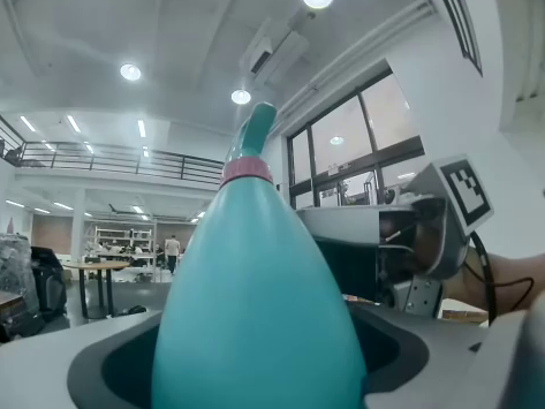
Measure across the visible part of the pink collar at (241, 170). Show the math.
True size ~ 2.7 cm
Opposite edges: (222, 173), (268, 168)
Size in pixels = sqrt((268 - 222)**2 + (173 - 168)**2) = 46 px
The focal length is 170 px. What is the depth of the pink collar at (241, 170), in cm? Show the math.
Depth = focal length * true size / size in pixels = 170 * 2.7 / 46 = 10.0 cm
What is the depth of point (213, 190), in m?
4.515
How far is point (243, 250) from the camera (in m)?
0.060
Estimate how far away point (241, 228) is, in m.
0.067
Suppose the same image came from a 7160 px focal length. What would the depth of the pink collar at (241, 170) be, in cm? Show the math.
Depth = focal length * true size / size in pixels = 7160 * 2.7 / 46 = 420.3 cm
